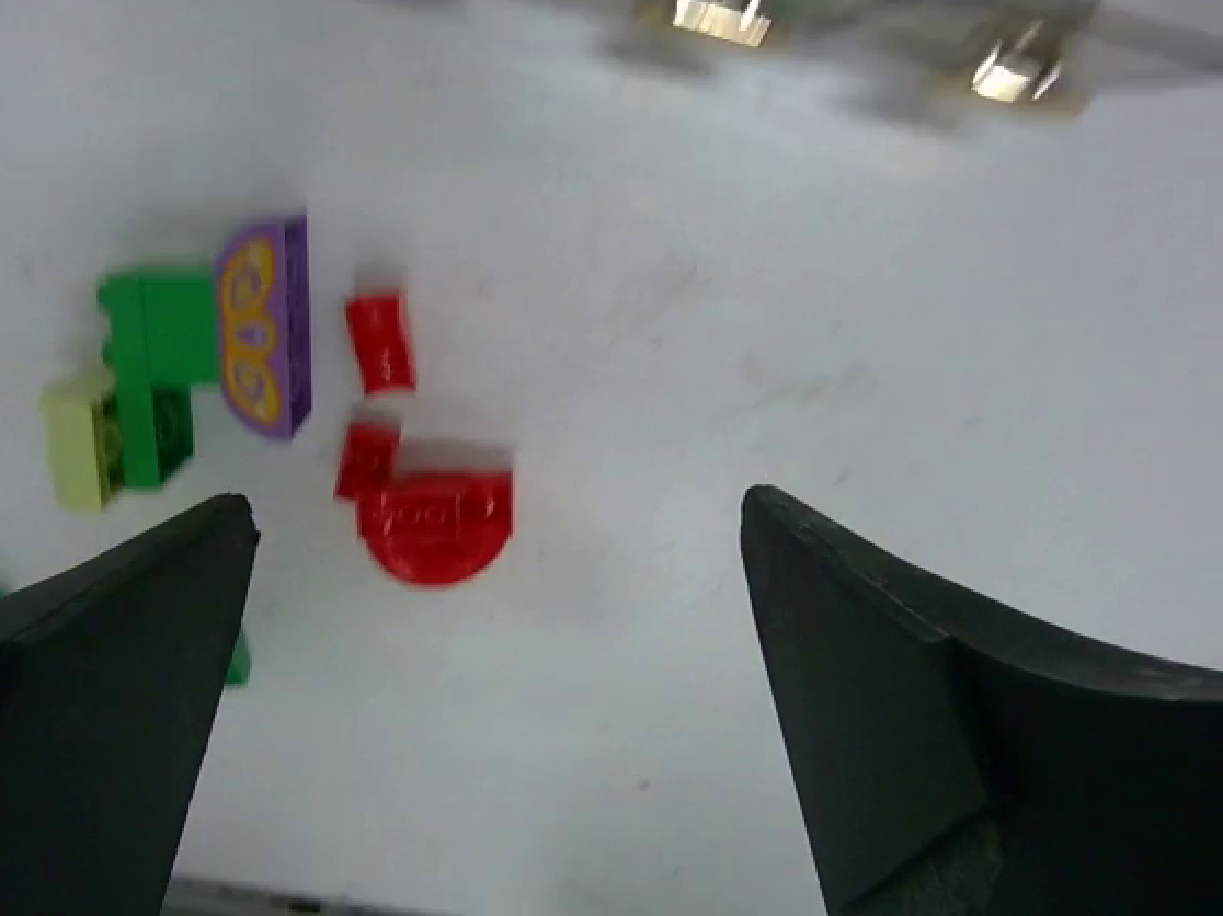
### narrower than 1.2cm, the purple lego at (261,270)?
No.

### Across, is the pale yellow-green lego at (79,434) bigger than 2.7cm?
No.

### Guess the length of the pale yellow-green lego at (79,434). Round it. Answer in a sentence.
The estimated length of the pale yellow-green lego at (79,434) is 4cm.

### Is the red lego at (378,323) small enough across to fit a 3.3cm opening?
Yes.

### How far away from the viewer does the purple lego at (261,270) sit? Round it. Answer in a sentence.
From the viewpoint of this photo, the purple lego at (261,270) is 23cm away.

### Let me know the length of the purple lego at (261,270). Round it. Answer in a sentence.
The actual length of the purple lego at (261,270) is close to 6cm.

